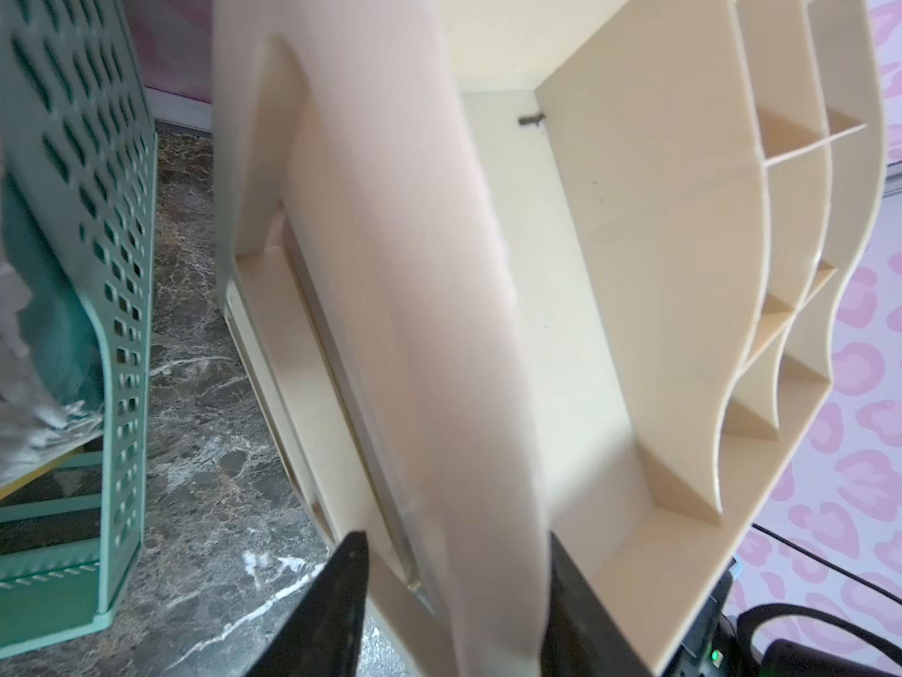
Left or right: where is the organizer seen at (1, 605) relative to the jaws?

left

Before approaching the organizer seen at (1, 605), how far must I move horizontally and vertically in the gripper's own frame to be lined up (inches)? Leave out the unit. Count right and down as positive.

-8.3, 3.8

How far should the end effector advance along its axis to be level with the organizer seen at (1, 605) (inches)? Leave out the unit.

1.7

